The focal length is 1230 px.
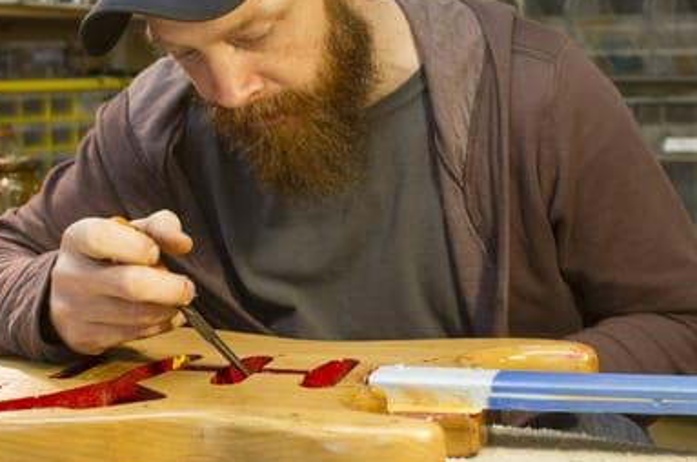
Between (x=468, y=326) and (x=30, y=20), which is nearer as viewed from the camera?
(x=468, y=326)

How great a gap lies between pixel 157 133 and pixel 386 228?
271 millimetres

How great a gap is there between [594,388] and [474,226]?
0.40m

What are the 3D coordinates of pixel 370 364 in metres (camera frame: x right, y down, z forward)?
(0.02, 0.11, 1.03)

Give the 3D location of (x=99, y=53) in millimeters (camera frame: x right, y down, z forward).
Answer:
(-257, -183, 1257)

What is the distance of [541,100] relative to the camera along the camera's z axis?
124 centimetres

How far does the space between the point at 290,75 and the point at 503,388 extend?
0.44 metres

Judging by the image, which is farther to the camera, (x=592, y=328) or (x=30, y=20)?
(x=30, y=20)

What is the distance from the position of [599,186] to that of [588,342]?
174mm

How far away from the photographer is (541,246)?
4.12 feet

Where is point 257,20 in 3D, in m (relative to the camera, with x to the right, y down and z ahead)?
(-0.08, -0.19, 1.13)

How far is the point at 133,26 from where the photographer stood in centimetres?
262

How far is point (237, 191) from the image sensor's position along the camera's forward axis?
52.4 inches

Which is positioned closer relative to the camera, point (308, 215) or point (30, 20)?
point (308, 215)

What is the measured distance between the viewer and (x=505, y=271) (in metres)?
1.23

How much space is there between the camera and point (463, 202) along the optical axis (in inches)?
48.5

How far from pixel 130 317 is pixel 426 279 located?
0.36m

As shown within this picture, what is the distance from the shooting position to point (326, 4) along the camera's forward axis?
1210mm

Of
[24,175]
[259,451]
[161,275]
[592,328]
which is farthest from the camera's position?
[24,175]

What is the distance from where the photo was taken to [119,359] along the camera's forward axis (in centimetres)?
109

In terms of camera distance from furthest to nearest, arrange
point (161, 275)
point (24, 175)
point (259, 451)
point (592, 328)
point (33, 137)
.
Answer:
point (33, 137), point (24, 175), point (592, 328), point (161, 275), point (259, 451)

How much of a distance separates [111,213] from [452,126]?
1.31 ft

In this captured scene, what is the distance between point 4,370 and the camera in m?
1.06
